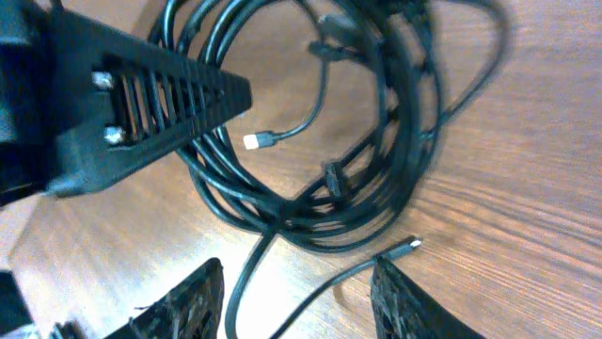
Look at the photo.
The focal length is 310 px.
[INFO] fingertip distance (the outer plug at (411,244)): 6.9 inches
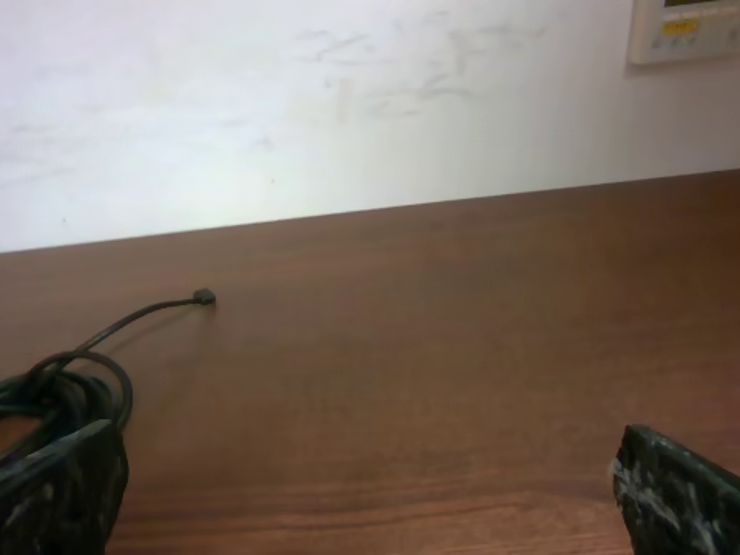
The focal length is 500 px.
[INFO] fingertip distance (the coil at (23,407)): 14.0 inches
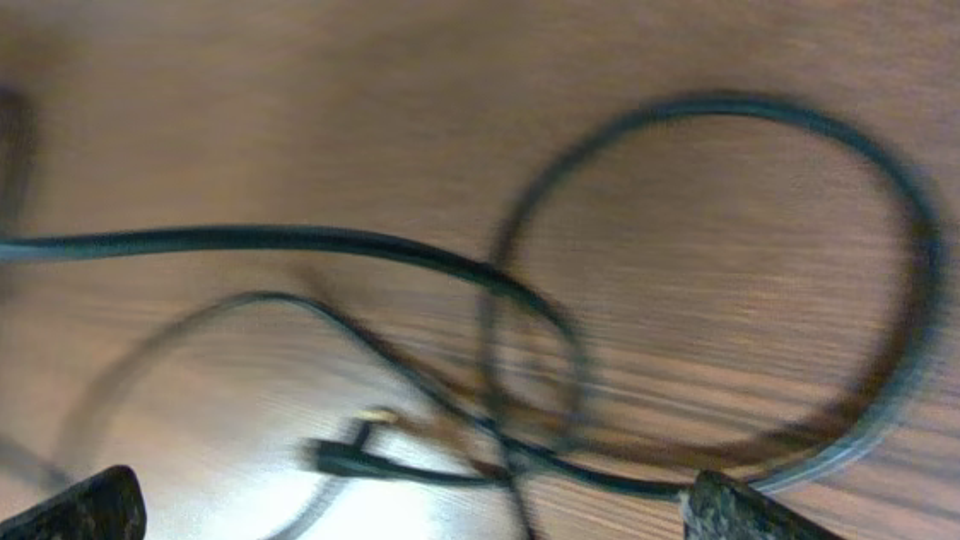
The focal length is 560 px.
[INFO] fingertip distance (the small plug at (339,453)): 7.4 inches
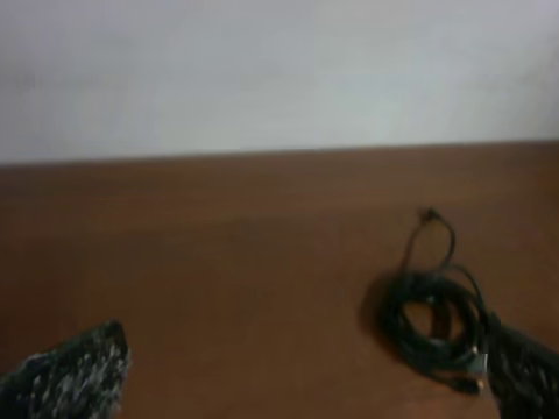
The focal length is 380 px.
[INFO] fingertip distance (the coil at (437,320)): 14.9 inches
